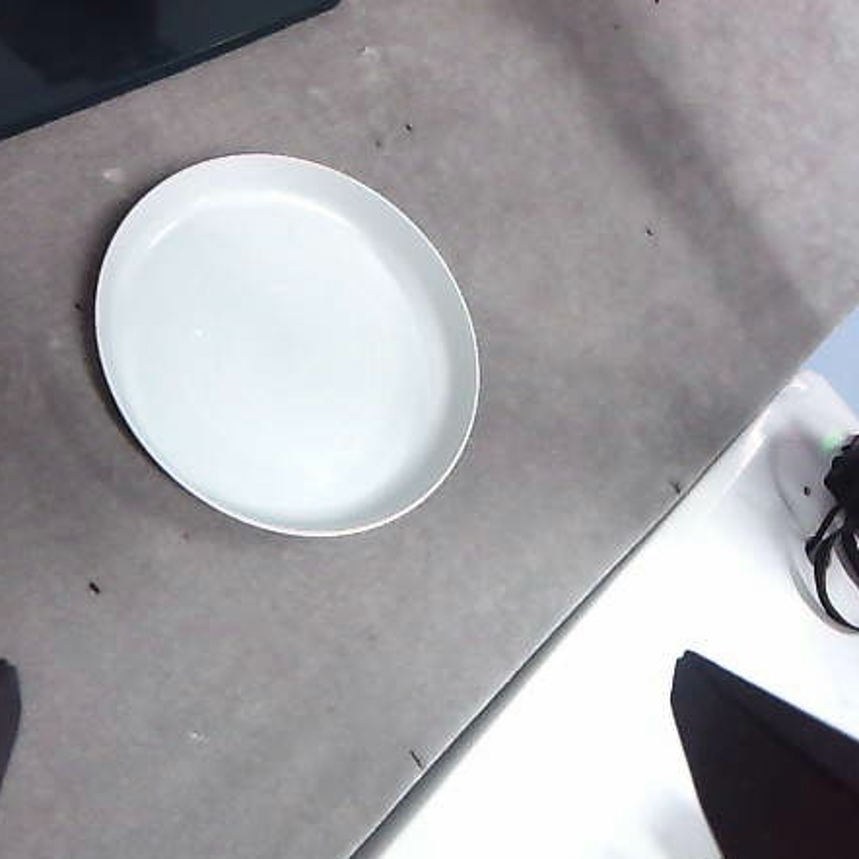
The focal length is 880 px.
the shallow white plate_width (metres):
0.19
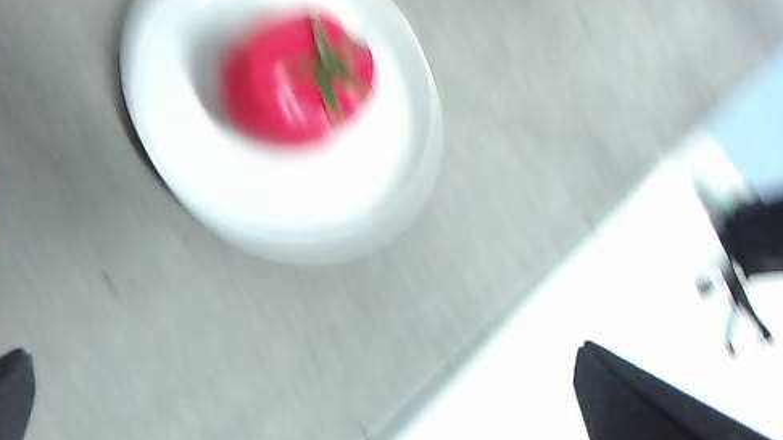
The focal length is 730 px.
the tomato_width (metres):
0.08
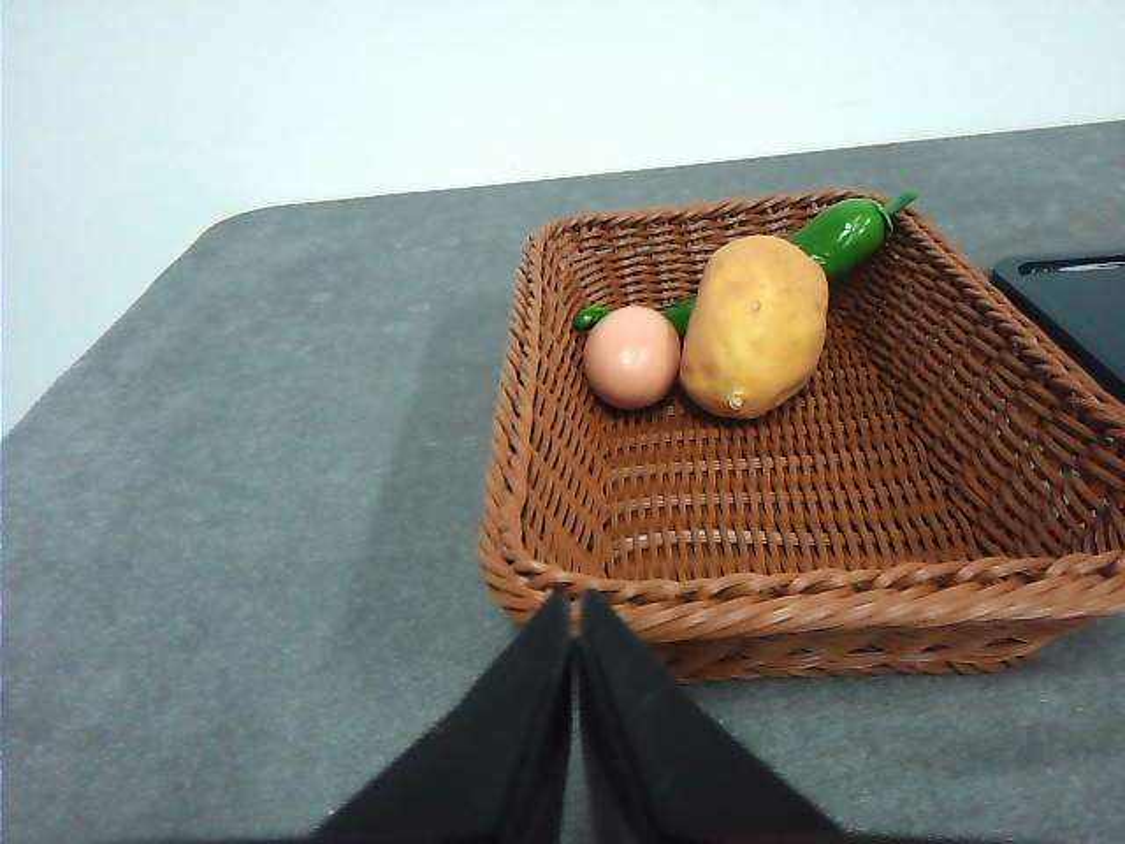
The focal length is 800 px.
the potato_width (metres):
0.05
